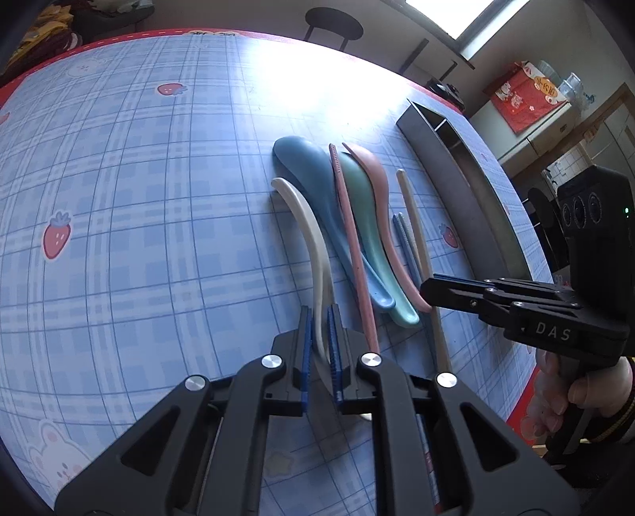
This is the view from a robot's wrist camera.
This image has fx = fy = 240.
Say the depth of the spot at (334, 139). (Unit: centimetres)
19.5

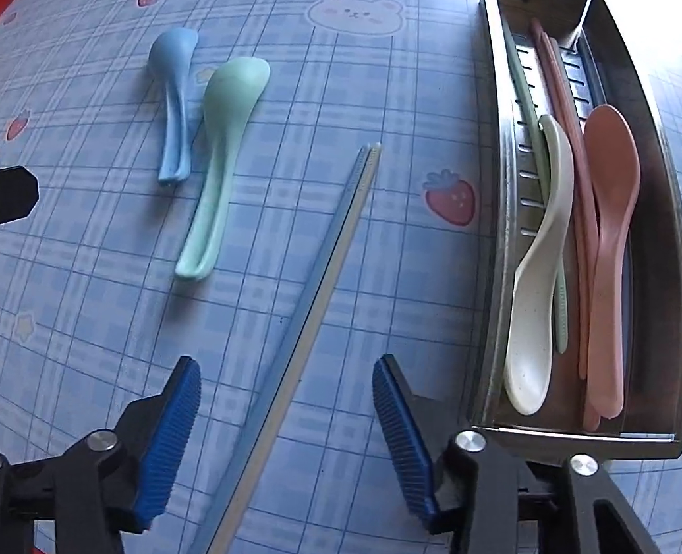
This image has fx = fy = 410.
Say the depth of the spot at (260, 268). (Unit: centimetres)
18.0

